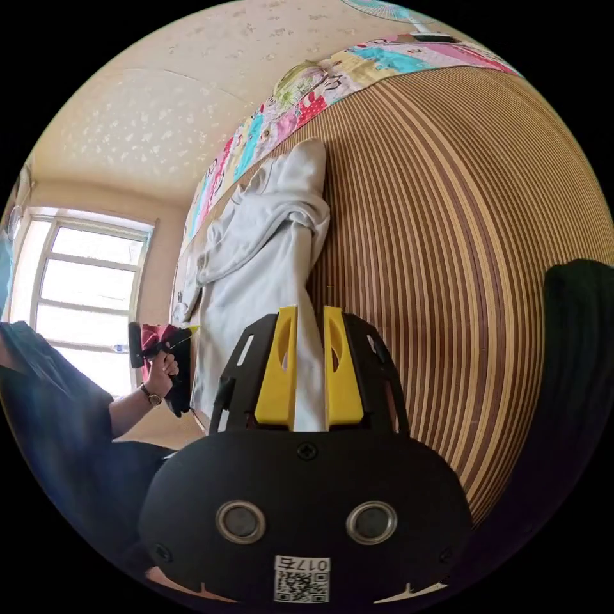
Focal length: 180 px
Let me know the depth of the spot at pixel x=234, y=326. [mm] About 328 mm
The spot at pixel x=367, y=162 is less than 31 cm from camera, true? Yep
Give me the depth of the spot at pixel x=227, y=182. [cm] About 59.0 cm
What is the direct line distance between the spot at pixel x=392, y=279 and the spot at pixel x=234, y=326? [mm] About 286 mm
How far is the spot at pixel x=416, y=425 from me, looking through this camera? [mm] About 131 mm
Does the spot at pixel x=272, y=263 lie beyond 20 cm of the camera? Yep
